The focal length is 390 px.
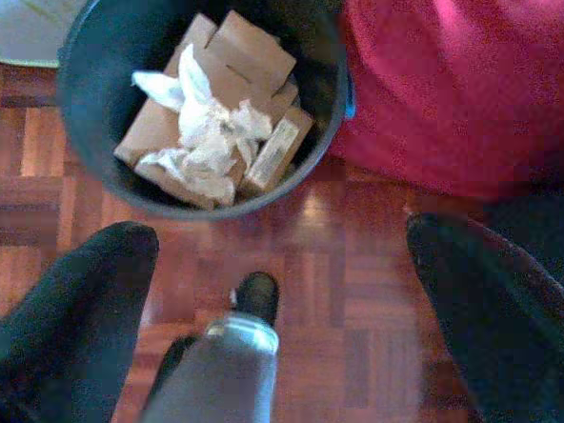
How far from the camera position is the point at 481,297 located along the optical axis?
0.073 m

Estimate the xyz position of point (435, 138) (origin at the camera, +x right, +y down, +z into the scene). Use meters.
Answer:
(0.192, -0.091, 0.479)

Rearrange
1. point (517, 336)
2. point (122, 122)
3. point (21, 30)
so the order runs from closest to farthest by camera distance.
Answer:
1. point (517, 336)
2. point (122, 122)
3. point (21, 30)

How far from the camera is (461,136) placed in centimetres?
46.1

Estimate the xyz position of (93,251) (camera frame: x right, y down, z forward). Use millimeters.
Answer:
(-39, 8, 79)

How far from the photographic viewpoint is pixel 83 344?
65 mm

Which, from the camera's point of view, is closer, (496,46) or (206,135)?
(496,46)

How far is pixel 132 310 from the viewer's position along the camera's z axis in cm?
8.8

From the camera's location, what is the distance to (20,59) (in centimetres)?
69.2

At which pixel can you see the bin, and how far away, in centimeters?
(93, 40), 43.7 centimeters

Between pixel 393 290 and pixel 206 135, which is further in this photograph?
pixel 393 290

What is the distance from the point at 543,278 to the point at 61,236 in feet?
2.482

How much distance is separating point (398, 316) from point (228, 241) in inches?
12.51

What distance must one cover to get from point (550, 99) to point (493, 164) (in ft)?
0.505

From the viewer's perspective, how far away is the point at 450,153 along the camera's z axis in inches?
19.99

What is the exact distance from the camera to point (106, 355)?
7.3 cm

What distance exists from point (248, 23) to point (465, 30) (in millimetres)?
285

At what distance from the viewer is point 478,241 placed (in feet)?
0.251
